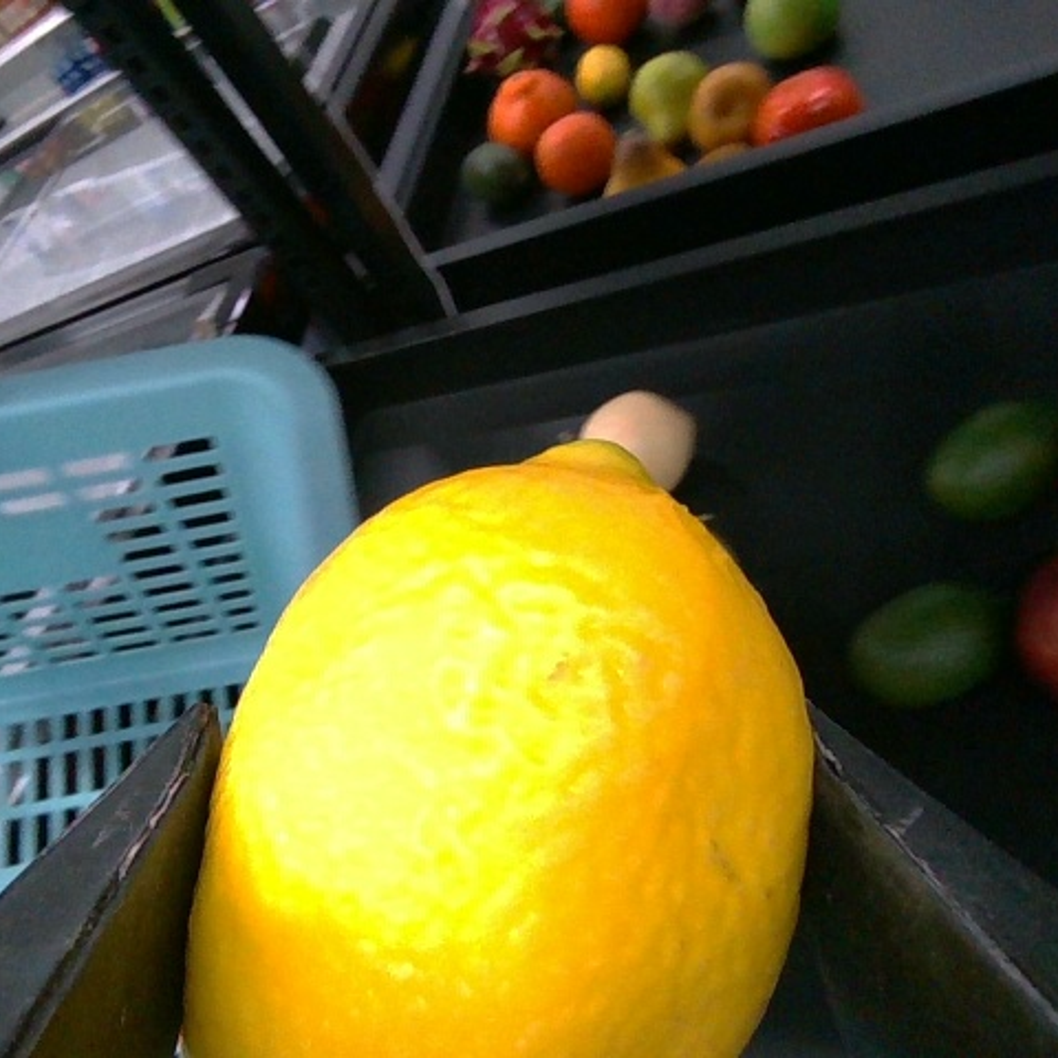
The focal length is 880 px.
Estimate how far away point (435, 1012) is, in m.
0.065
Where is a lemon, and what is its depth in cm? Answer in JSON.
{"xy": [516, 770], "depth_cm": 6.8}
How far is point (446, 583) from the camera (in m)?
0.075
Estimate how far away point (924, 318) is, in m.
0.630
